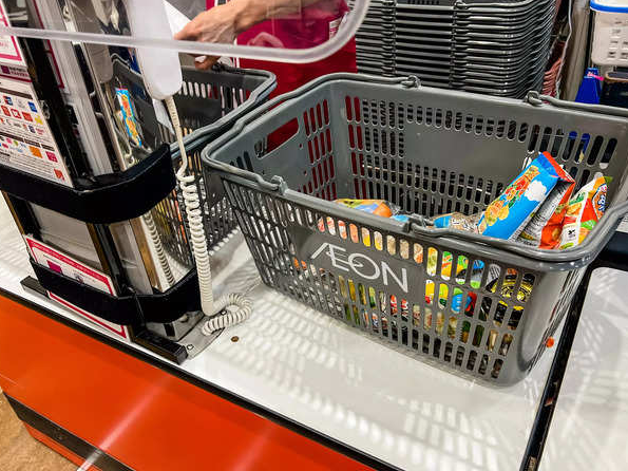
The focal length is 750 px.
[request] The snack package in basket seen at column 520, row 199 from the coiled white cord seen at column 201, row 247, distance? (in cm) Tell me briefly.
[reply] 43.4 cm
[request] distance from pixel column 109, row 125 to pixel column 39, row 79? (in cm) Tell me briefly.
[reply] Approximately 9.8 cm.
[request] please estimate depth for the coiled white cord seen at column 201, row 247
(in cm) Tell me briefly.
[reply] About 104.3 cm.
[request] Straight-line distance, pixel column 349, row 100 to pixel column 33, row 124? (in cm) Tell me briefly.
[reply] Straight line: 54.3 cm.
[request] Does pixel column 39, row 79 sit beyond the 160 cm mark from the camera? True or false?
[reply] false
